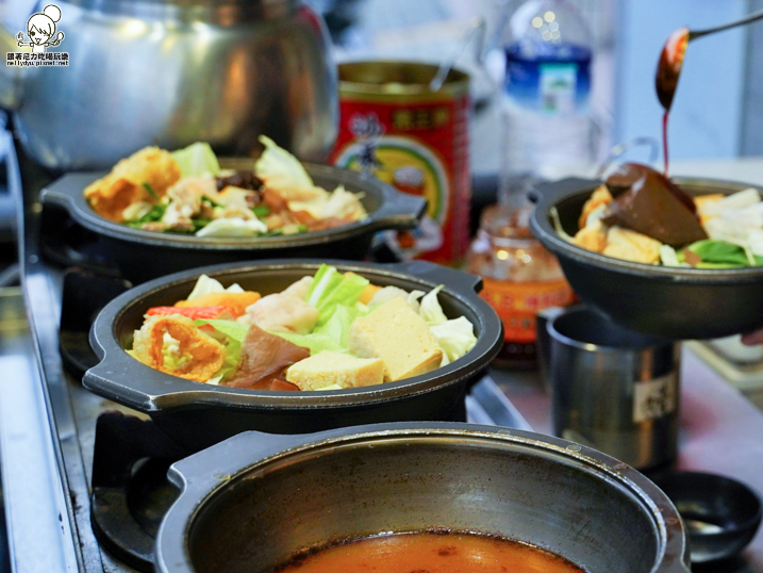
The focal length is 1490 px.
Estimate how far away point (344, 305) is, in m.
0.834
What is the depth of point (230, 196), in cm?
97.5
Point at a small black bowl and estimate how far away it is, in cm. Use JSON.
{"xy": [714, 512], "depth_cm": 93.0}
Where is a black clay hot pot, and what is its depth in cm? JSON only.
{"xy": [268, 407], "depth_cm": 70.6}
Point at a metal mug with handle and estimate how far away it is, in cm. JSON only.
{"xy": [611, 387], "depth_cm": 97.1}
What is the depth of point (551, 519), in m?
0.682
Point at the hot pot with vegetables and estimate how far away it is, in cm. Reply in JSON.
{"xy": [294, 346], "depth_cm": 77.5}
